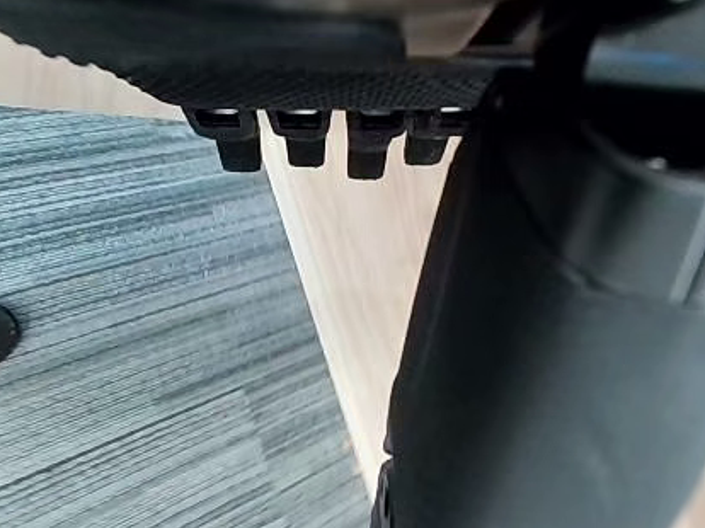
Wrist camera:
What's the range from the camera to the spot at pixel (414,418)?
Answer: The camera is 6.5cm from the spot at pixel (414,418).
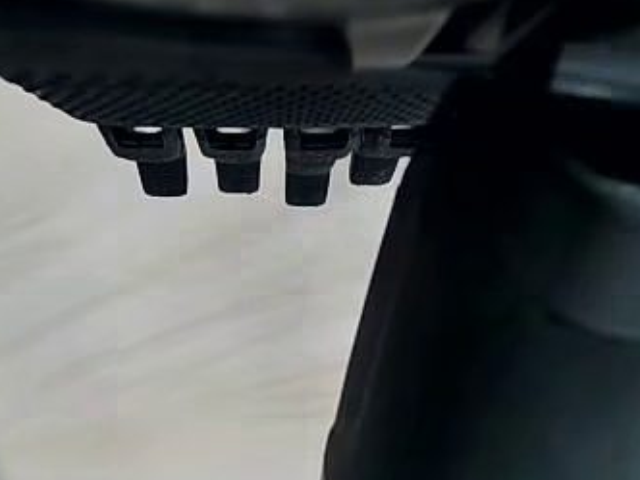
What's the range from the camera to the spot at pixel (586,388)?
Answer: The camera is 5.3cm from the spot at pixel (586,388).
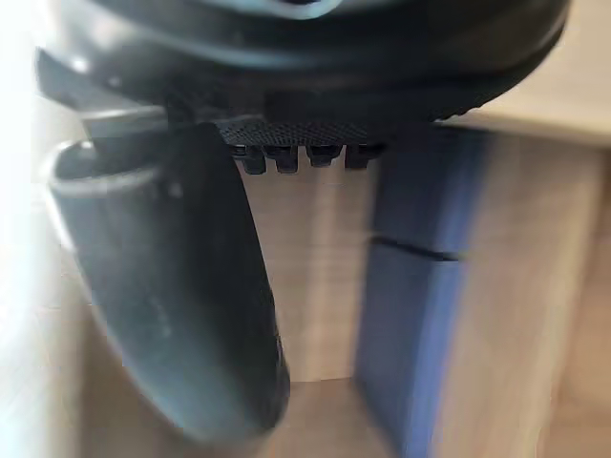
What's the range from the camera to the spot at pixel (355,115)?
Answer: The camera is 6.2cm from the spot at pixel (355,115).
